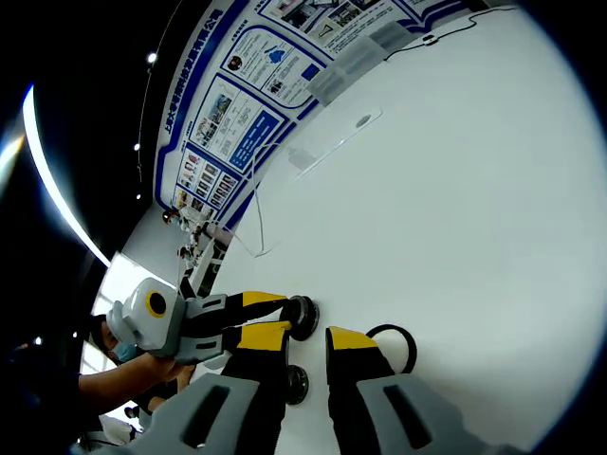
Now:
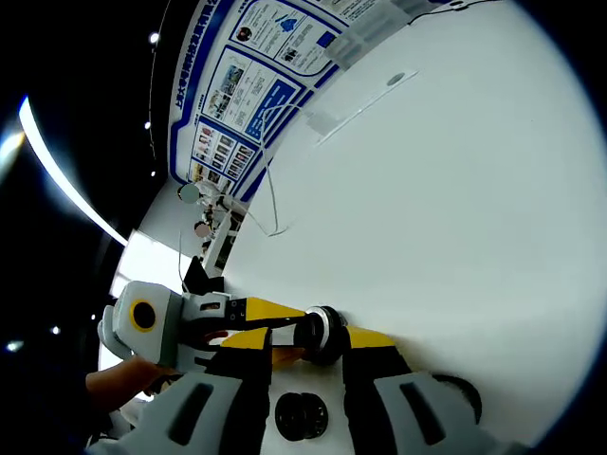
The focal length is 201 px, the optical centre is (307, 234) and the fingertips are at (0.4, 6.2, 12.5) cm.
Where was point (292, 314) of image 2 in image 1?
[278, 298]
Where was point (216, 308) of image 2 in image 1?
[217, 303]
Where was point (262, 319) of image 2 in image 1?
[255, 303]
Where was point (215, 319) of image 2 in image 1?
[217, 312]
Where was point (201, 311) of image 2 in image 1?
[203, 308]
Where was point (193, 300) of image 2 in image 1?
[195, 301]
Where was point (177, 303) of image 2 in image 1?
[183, 304]
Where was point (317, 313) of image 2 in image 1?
[297, 300]
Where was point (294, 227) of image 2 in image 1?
[278, 247]
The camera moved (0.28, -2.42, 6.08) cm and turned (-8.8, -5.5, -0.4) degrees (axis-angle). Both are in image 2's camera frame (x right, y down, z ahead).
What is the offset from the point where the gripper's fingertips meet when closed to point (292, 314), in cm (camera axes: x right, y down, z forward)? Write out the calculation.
Match in image 1: (278, 298)
Lens distortion: small
Corrected for the turn = (278, 298) rotated by (8.8, 5.5, 0.4) degrees = (298, 265)
Shift in y = 265 − 314 = -49 px
Pixels from centre = 265 − 234 = 31 px
Depth = (focal length × move down − pixels from centre × move ahead) / shift = (201 × (-2.42) − 31 × 6.08) / (-49) = (-486.42 − 188.48) / (-49) = -674.9 / (-49) = 13.8 cm
Right of the camera ≈ -1.1 cm
Down from the camera ≈ 5.8 cm
Offset = (right, down, depth) − fingertips = (-1.1, 5.8, 13.8) − (0.4, 6.2, 12.5) = (-1.5, -0.4, 1.3) cm
Between the fingers? maybe
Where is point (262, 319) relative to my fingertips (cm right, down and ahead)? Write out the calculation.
Match in image 1: (255, 303)
Lens distortion: small
Corrected for the turn = (255, 303) rotated by (8.8, 5.5, 0.4) degrees = (276, 269)
Shift in y = 269 − 319 = -50 px
Pixels from centre = 269 − 234 = 35 px
Depth = (focal length × move down − pixels from centre × move ahead) / shift = (201 × (-2.42) − 35 × 6.08) / (-50) = (-486.42 − 212.8) / (-50) = -699.22 / (-50) = 14.0 cm
Right of the camera ≈ -3.4 cm
Down from the camera ≈ 6.5 cm
Offset = (right, down, depth) − fingertips = (-3.4, 6.5, 14.0) − (0.4, 6.2, 12.5) = (-3.8, 0.3, 1.5) cm
Between the fingers? maybe
